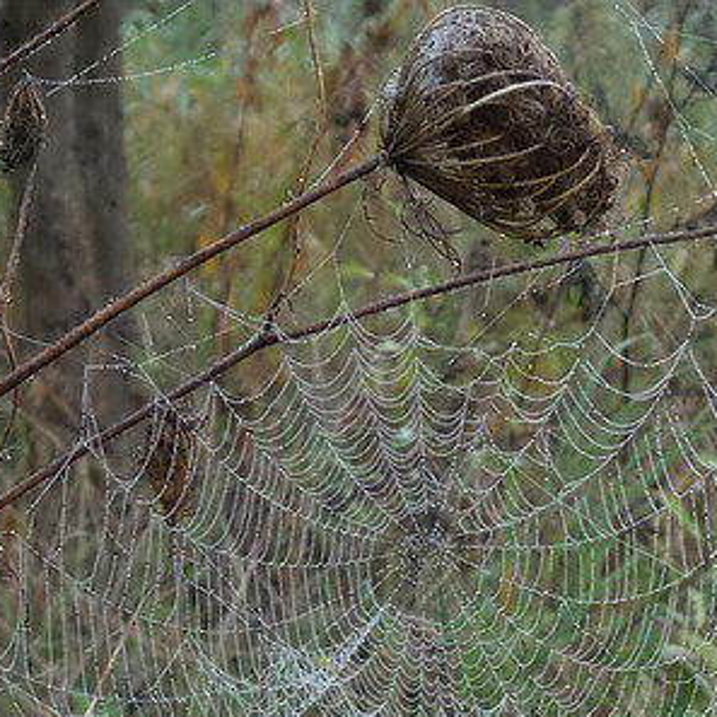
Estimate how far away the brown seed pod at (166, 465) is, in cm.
59.7
